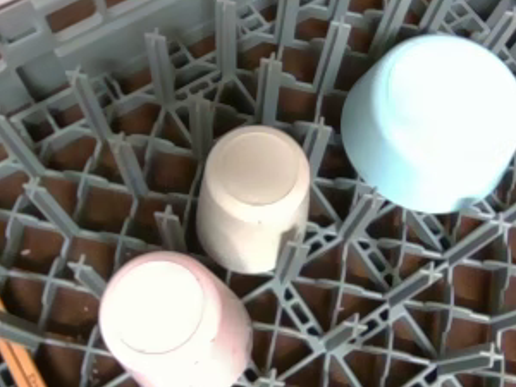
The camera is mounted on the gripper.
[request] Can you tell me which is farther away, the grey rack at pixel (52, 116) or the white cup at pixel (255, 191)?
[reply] The grey rack.
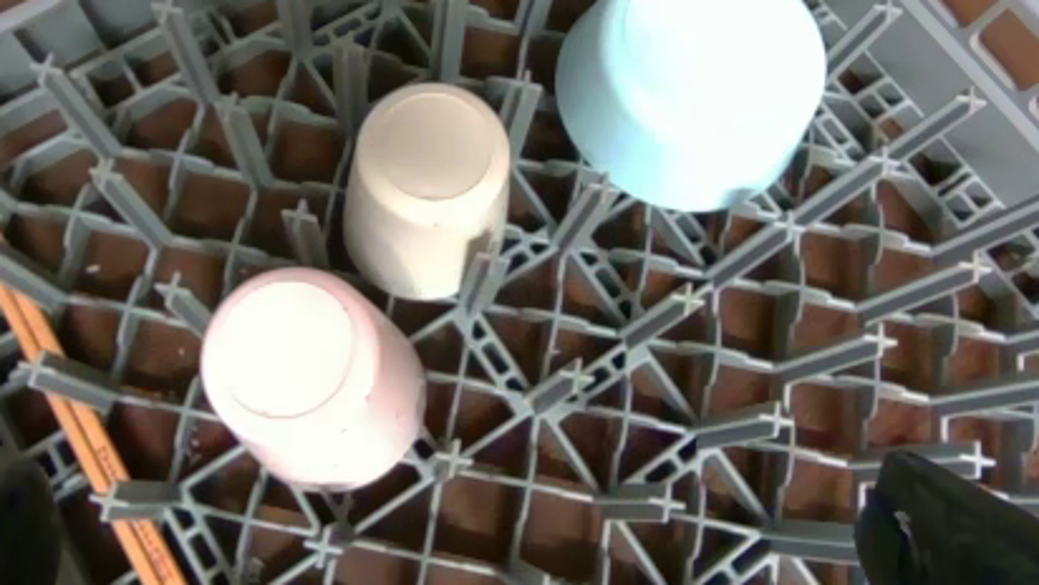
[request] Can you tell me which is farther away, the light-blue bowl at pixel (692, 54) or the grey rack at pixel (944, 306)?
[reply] The grey rack.
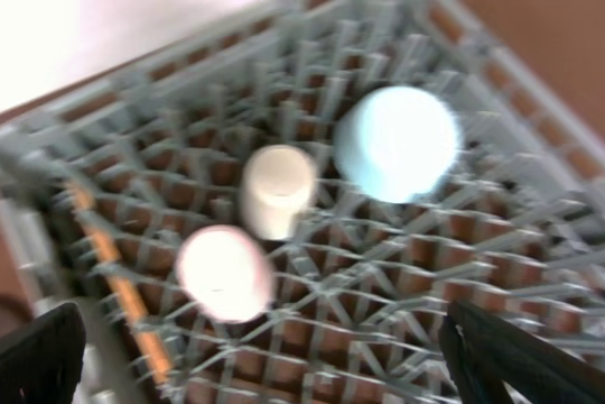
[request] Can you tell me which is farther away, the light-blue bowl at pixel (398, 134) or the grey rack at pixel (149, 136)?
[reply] The grey rack.
